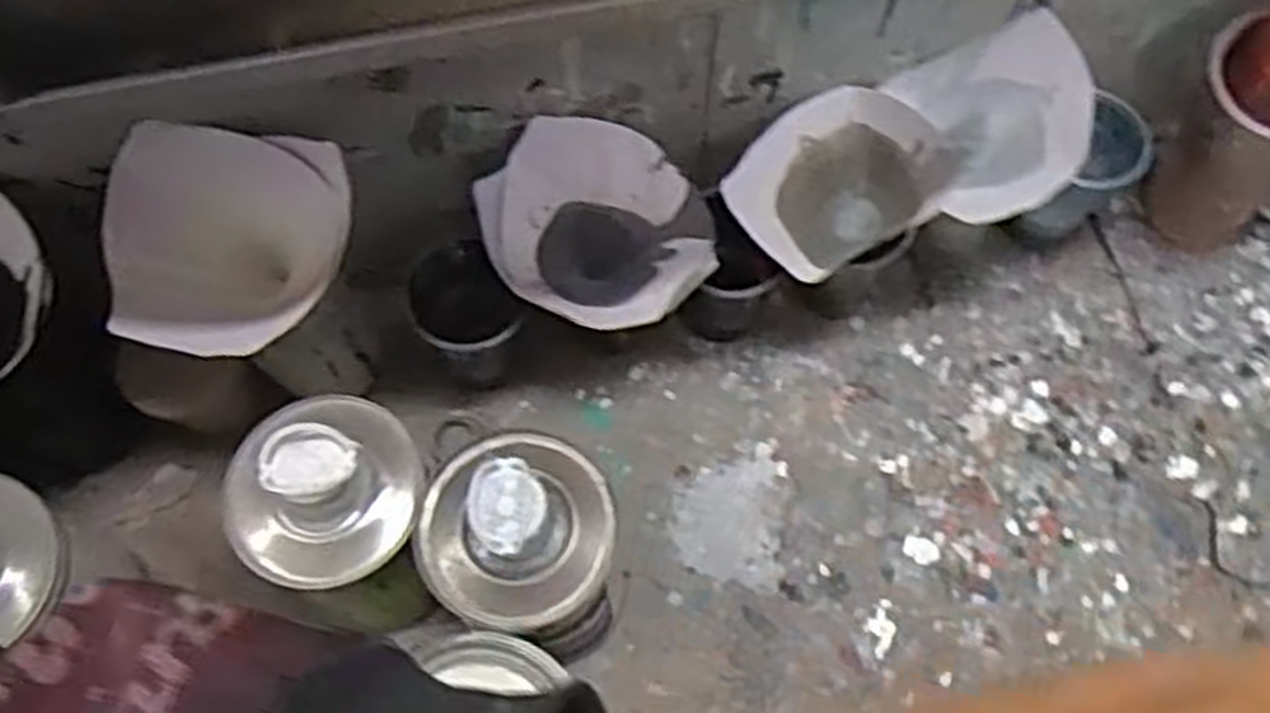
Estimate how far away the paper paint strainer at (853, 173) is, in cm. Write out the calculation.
Opposite edges: (758, 247), (918, 111)
Real span ≈ 12.4 cm
Span in pixels = √((918 - 758)² + (247 - 111)²) = 210 px
Focal length ≈ 1070 px
Distance = focal length · real span / span in pixels = 1070 · 12.4 / 210 = 63.2 cm
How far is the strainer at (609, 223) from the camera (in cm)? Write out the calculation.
Opposite edges: (477, 223), (713, 223)
Real span ≈ 13.8 cm
Span in pixels = 713 - 477 = 236 px
Distance = focal length · real span / span in pixels = 1070 · 13.8 / 236 = 62.6 cm
